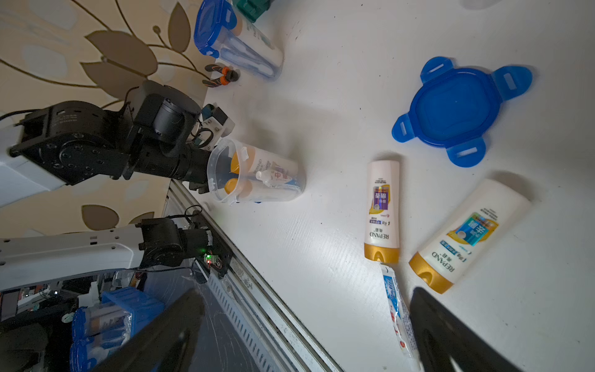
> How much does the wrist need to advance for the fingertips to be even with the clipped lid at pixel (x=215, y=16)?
32cm
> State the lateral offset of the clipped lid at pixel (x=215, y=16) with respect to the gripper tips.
Left 13cm
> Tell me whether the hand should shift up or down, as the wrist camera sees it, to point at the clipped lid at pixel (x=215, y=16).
Up
